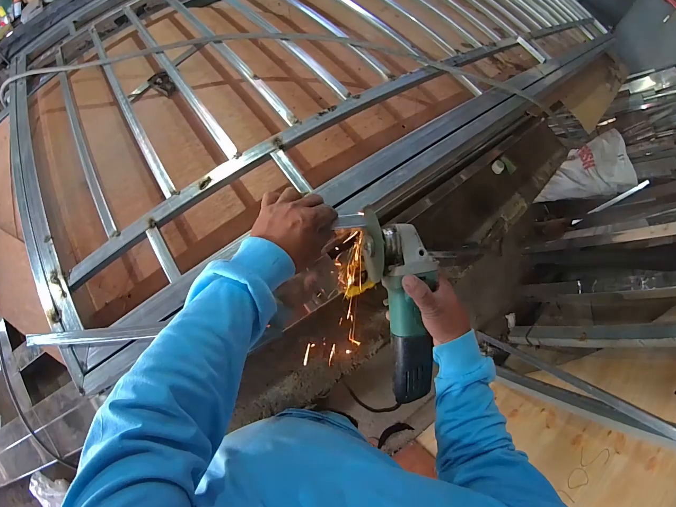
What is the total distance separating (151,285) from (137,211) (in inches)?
5.67

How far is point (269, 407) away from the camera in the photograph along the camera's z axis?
548 millimetres

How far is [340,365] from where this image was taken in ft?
1.911

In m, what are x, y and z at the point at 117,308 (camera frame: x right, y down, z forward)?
(-0.385, 0.099, 0.475)

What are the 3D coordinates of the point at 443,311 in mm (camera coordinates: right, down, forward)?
(139, 75, 408)

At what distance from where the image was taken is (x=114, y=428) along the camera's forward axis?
19.1cm

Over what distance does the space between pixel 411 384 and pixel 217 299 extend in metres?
0.299

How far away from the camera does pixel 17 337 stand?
1.378 ft

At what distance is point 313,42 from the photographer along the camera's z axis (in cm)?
70.6

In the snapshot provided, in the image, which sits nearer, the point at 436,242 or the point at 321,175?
the point at 321,175

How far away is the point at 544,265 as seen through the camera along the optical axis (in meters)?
1.435

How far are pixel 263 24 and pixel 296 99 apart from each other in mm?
213

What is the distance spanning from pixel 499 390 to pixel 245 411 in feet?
3.519

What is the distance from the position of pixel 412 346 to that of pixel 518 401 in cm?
99.2

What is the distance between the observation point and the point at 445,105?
0.701 metres

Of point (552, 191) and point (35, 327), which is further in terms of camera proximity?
point (552, 191)

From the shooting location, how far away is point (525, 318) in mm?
1361

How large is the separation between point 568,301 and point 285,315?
52.53 inches

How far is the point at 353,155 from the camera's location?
621 mm

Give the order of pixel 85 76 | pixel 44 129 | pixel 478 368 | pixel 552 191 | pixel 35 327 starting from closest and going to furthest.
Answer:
1. pixel 478 368
2. pixel 35 327
3. pixel 44 129
4. pixel 85 76
5. pixel 552 191

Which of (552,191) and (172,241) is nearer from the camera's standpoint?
(172,241)

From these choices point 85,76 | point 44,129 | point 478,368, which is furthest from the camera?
point 85,76

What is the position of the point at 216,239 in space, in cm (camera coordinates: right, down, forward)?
(-21.5, -2.6, 55.2)
